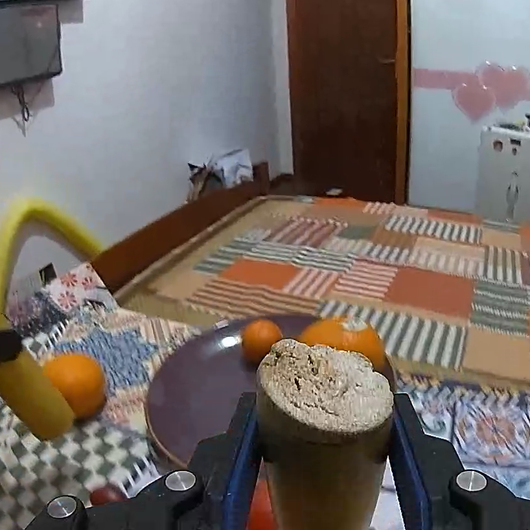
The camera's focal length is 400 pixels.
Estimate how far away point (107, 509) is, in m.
0.068
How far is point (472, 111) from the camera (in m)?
1.736
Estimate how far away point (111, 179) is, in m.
1.449
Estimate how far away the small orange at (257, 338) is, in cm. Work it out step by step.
Physical size ≈ 3.7 cm
Edge pixels: (243, 354), (273, 322)
Size in pixels = √((273 - 243)² + (354 - 322)²) = 44 px
Depth = focal length · physical size / size in pixels = 400 · 3.7 / 44 = 33.6 cm
